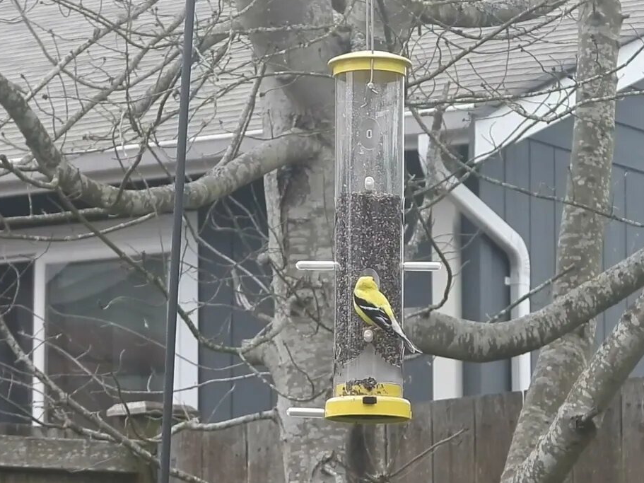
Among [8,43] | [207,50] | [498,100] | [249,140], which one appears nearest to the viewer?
[498,100]

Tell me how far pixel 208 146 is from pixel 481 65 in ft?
4.69

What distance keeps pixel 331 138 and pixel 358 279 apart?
173 cm

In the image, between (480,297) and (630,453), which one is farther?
(480,297)

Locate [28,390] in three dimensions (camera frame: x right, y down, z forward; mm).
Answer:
(-1634, 827, 14990)

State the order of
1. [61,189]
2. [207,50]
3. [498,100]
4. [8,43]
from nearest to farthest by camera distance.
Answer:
[61,189] → [498,100] → [207,50] → [8,43]

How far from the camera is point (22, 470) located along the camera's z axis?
1039cm

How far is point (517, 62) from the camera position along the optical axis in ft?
42.1

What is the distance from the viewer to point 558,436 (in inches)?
271

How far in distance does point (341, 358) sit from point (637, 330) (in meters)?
0.85

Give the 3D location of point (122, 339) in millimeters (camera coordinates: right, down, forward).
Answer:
(-1053, 515, 14209)

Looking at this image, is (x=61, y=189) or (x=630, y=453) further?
(x=630, y=453)

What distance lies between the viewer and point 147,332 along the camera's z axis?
14067 mm

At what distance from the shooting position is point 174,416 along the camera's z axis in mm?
10938

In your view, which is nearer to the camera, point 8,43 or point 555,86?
point 555,86

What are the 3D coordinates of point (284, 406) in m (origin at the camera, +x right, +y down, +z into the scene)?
(-0.11, 0.48, 7.82)

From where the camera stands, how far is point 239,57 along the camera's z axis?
1463 cm

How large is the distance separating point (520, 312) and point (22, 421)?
3936 millimetres

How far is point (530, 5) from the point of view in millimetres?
9507

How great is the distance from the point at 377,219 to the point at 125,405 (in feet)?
5.66

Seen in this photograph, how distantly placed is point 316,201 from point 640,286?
100 cm

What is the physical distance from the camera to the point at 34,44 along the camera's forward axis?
16.6 metres

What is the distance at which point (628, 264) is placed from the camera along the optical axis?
7.92m
